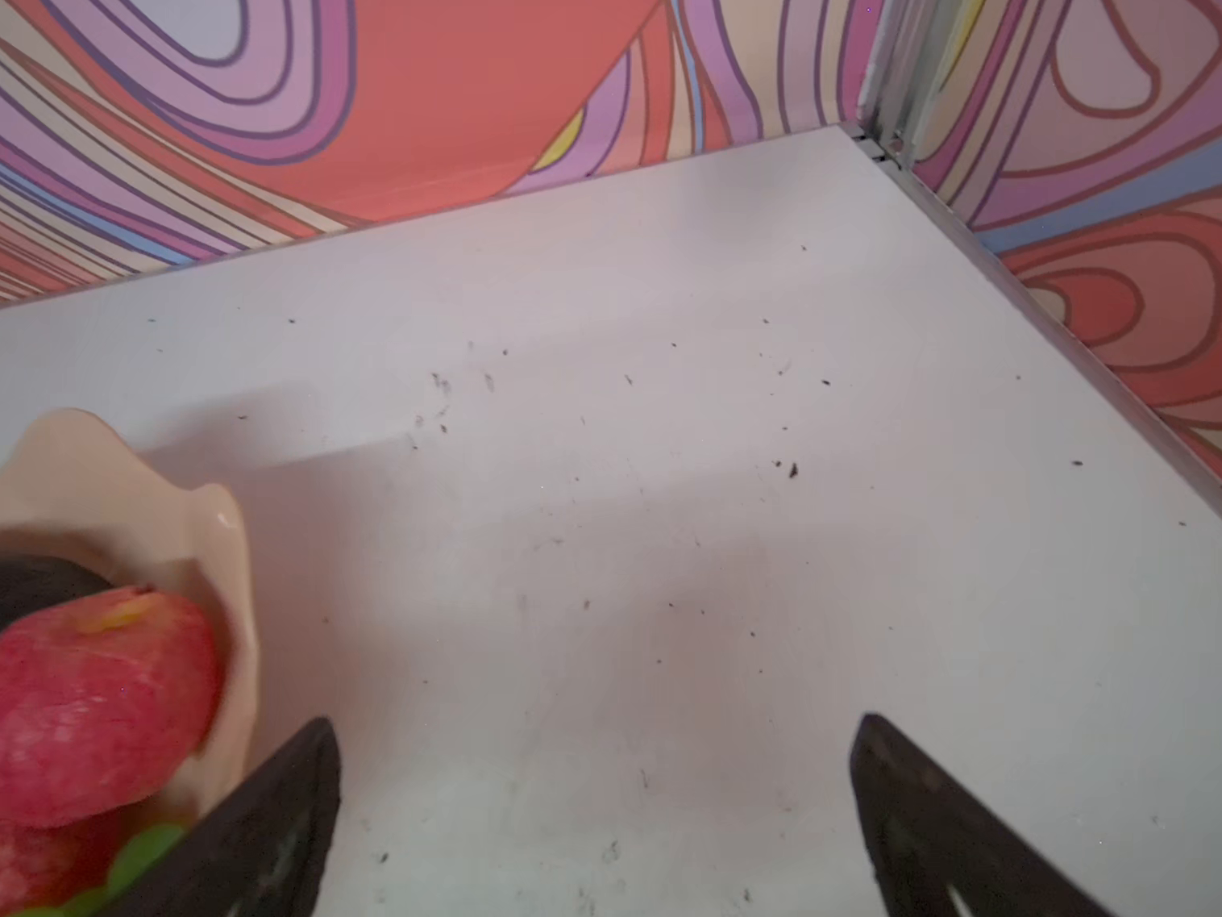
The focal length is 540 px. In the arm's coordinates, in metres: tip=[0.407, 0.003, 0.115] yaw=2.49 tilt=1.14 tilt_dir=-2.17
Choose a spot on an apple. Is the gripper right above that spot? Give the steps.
Apple: at (86, 702)
Going straight down, the gripper lands at: (619, 811)
Gap right in the image ~ -0.137 m
Gap up in the image ~ 0.019 m
Image right, in the arm's axes = (cos(yaw), sin(yaw)) = (cos(2.49), sin(2.49)) = (-0.795, 0.606)
Image up, in the arm's axes = (-sin(yaw), cos(yaw)) = (-0.606, -0.795)
Move = gap right * image right + gap up * image up = -0.137 * (-0.795, 0.606) + 0.019 * (-0.606, -0.795) = (0.097, -0.098) m
Goal = tip + move = (0.407, 0.003) + (0.097, -0.098) = (0.504, -0.095) m
Distance to move = sqrt(0.097**2 + (-0.098)**2) = 0.138 m
Lined up (within 0.02 m)? 0.138 >= 0.02, so no
